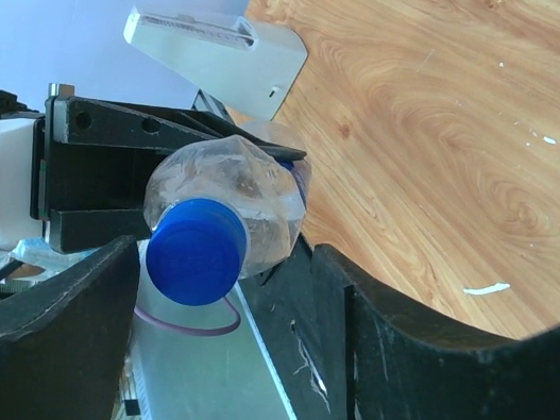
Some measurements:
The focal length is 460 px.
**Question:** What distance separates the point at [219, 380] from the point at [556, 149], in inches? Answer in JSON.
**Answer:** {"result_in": 18.4}

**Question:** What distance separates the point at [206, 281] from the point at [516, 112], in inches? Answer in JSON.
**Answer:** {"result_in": 11.0}

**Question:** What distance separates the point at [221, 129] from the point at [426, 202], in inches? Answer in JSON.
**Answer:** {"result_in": 7.6}

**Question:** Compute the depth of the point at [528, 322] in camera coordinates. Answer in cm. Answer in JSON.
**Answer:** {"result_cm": 30.1}

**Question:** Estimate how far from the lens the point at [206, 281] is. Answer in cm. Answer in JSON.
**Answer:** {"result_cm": 13.6}

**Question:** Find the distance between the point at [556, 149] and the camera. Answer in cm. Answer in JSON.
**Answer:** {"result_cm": 30.1}

